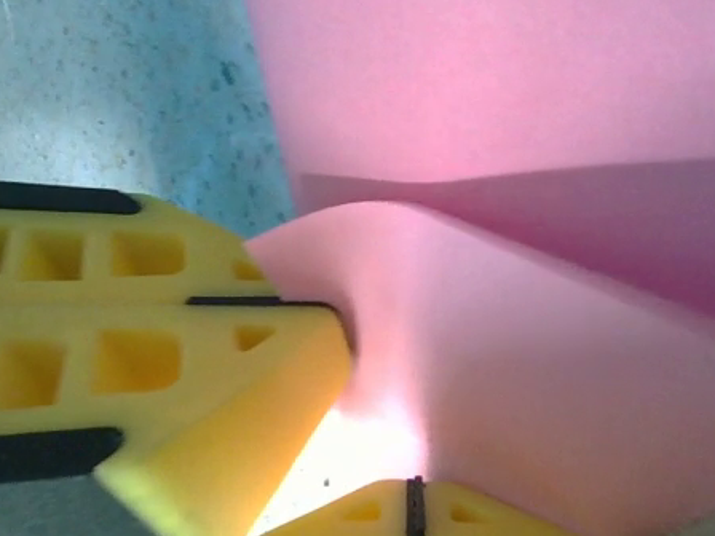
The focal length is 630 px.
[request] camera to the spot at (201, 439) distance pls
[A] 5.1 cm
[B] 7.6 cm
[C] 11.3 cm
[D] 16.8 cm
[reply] [B] 7.6 cm
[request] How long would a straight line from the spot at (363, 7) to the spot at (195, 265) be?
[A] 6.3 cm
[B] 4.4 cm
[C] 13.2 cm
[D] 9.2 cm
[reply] [B] 4.4 cm
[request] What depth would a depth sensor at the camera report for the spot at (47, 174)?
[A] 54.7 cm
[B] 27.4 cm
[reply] [B] 27.4 cm
